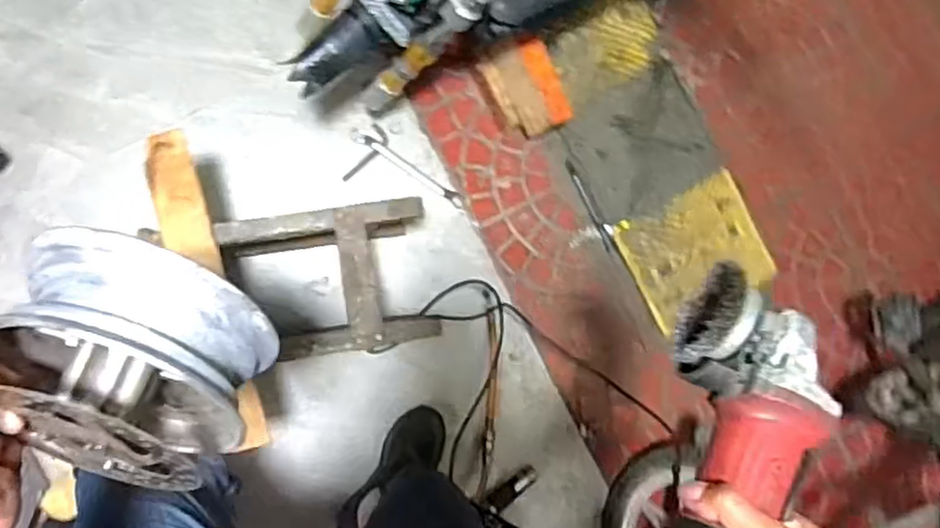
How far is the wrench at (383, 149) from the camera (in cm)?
135.1
